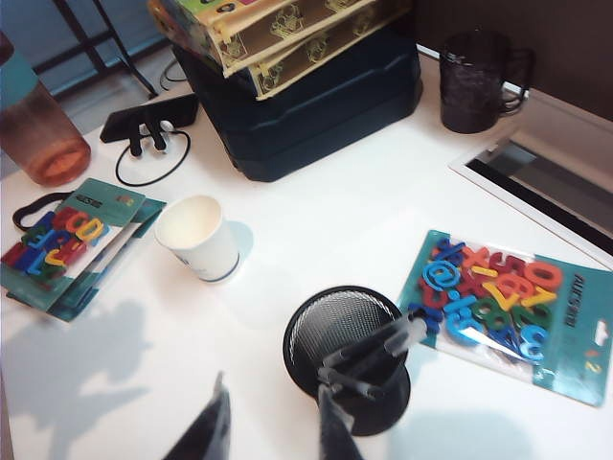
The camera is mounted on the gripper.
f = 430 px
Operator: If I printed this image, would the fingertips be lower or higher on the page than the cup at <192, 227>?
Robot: The fingertips are lower in the image.
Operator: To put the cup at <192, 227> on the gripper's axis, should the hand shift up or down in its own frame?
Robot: You'd move down.
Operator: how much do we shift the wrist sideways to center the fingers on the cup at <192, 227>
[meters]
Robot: I'd say 0.130 m to the left.
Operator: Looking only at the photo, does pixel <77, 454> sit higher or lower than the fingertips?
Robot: Pixel <77, 454> is lower in the photo.
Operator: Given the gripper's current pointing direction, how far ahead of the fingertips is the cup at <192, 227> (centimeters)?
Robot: About 34.7 cm, forward only.
